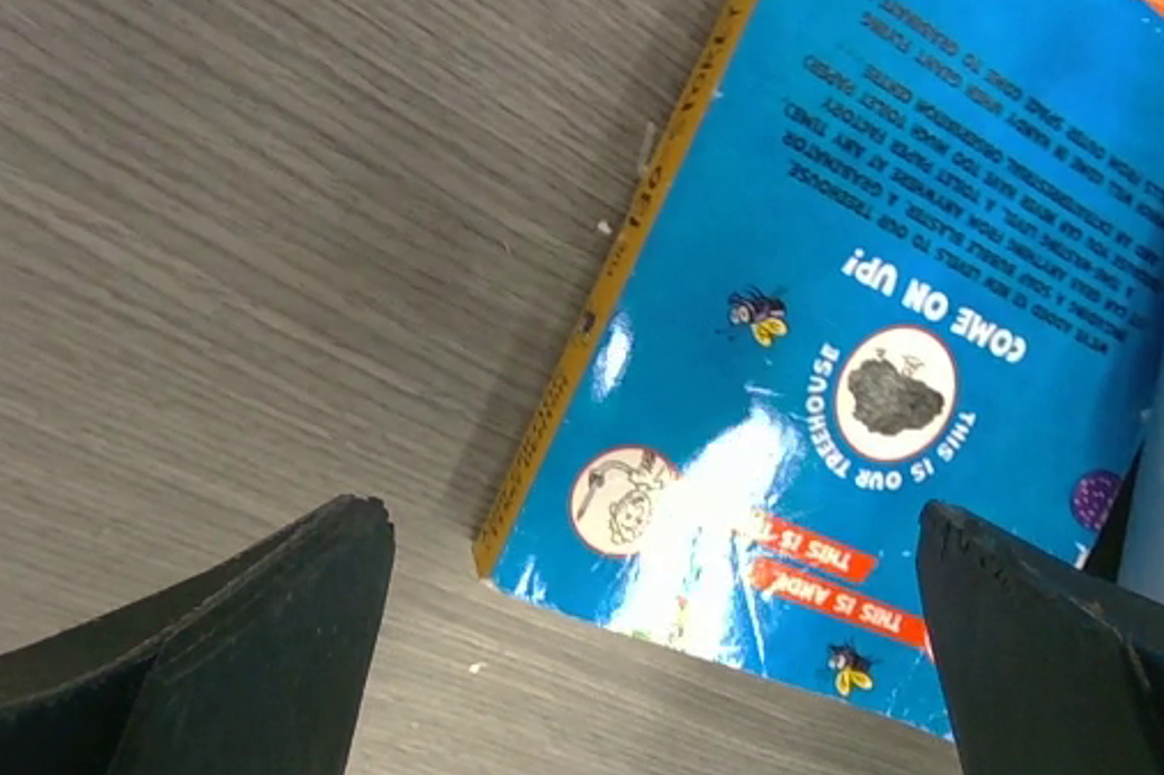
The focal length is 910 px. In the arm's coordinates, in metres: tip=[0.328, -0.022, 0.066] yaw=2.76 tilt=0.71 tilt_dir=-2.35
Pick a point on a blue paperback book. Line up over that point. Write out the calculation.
Blue paperback book: pixel (884, 293)
Spot straight below the gripper: (608, 472)
Offset right in the image ~ 0.058 m
Offset up in the image ~ 0.033 m
Image right, in the arm's axes = (cos(yaw), sin(yaw)) = (cos(2.76), sin(2.76)) = (-0.928, 0.372)
Image up, in the arm's axes = (-sin(yaw), cos(yaw)) = (-0.372, -0.928)
Move = offset right * image right + offset up * image up = 0.058 * (-0.928, 0.372) + 0.033 * (-0.372, -0.928) = (-0.066, -0.009) m
Target = tip + move = (0.328, -0.022) + (-0.066, -0.009) = (0.262, -0.031) m
Distance to move = sqrt((-0.066)**2 + (-0.009)**2) = 0.067 m
Lined up already (within 0.02 m)? 0.067 >= 0.02, so no
